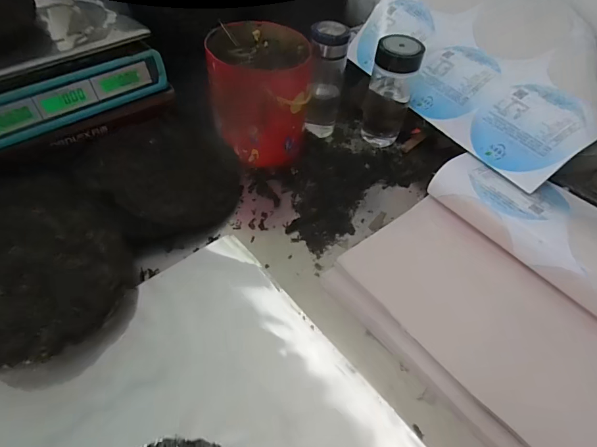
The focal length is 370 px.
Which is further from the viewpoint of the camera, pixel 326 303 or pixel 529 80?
pixel 529 80

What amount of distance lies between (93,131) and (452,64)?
644mm

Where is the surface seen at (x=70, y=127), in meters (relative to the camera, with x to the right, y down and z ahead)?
(-0.371, -0.156, 0.607)

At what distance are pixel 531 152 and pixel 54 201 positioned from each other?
0.684 meters

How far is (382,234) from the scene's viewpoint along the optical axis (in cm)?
57.6

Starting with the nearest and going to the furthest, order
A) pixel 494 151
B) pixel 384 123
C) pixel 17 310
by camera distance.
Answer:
1. pixel 17 310
2. pixel 494 151
3. pixel 384 123

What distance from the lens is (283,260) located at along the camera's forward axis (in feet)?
1.783

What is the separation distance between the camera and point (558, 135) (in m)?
0.546

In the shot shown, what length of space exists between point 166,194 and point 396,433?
43.1cm

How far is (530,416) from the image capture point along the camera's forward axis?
49.5 cm

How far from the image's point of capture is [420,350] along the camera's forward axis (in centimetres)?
46.3

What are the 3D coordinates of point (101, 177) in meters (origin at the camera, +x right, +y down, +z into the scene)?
(-0.286, -0.066, 0.543)

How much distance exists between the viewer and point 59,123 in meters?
0.572

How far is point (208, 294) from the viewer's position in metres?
0.491

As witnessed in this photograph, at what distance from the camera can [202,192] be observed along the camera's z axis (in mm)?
575

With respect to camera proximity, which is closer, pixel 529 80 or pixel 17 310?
pixel 17 310

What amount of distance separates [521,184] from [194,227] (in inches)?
19.33

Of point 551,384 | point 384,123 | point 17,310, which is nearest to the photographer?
point 17,310

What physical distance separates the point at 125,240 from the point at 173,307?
0.112 metres

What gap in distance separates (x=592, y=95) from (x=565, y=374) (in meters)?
0.429

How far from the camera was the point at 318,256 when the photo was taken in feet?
1.814

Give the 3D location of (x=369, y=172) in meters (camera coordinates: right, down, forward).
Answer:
(0.128, -0.092, 0.675)

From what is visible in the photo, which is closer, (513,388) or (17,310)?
(17,310)
